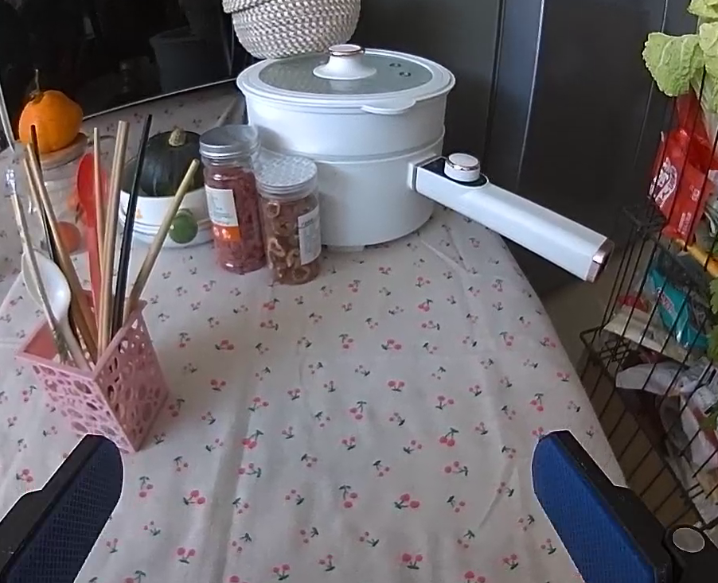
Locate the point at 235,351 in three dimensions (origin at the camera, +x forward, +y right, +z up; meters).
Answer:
(0.425, -0.110, -0.053)

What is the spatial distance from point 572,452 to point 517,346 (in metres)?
0.355

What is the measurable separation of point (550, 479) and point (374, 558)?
228mm

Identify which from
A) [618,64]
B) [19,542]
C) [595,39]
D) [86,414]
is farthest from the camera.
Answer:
[618,64]

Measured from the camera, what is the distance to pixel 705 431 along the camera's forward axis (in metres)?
0.387

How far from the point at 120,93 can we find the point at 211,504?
0.562 m

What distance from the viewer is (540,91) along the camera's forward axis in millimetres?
589

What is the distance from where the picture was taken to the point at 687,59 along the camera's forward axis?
29.1 cm

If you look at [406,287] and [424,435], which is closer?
[424,435]

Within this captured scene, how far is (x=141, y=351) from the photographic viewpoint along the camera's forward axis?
0.337 meters

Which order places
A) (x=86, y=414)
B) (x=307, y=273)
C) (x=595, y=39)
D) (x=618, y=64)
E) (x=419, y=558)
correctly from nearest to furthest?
(x=419, y=558), (x=86, y=414), (x=307, y=273), (x=595, y=39), (x=618, y=64)

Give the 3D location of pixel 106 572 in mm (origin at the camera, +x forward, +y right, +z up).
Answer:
(259, -168, -190)

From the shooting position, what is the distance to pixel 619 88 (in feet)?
2.313

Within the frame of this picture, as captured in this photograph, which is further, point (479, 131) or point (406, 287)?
point (479, 131)

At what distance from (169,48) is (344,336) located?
484mm

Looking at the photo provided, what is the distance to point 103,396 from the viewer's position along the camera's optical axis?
0.289 metres

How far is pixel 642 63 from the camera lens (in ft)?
2.325

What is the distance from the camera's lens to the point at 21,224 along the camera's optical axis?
27.2 cm

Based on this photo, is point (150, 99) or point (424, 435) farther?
point (150, 99)

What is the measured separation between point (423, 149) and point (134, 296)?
315 mm

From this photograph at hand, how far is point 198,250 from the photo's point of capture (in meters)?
0.536

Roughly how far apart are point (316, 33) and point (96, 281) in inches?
14.75

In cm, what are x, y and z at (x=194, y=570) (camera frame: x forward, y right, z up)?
(27.0, -10.5, -18.2)
